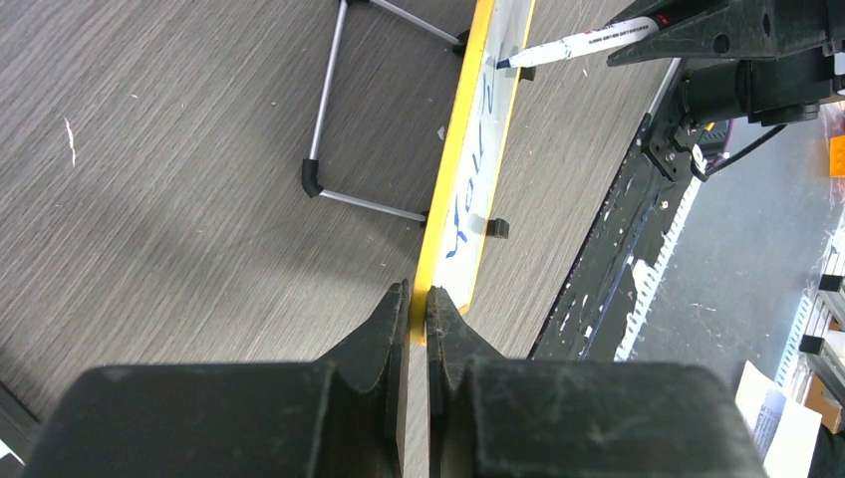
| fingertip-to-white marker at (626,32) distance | 15.9 cm |
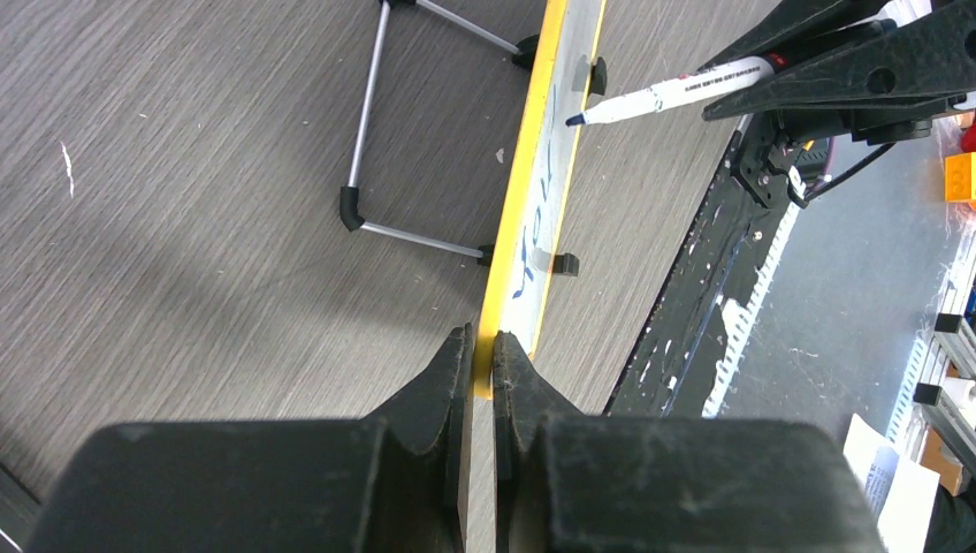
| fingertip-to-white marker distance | 13.5 cm |
